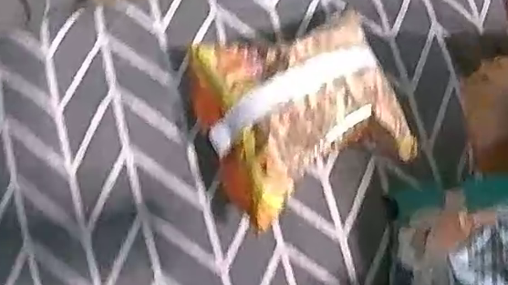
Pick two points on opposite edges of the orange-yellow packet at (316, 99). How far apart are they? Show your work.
Actual size ≈ 7.2 cm
Endpoints: (212, 146), (382, 70)
Apparent size = √((382 - 212)² + (146 - 70)²) = 186 px
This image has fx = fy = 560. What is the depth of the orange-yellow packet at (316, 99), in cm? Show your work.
Depth = focal length × actual size / apparent size = 560 × 7.2 / 186 = 21.7 cm
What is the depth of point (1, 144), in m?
0.236
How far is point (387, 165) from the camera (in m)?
0.251
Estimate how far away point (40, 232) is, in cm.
23.2
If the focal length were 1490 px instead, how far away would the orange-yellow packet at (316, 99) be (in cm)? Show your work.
Depth = focal length × actual size / apparent size = 1490 × 7.2 / 186 = 57.7 cm
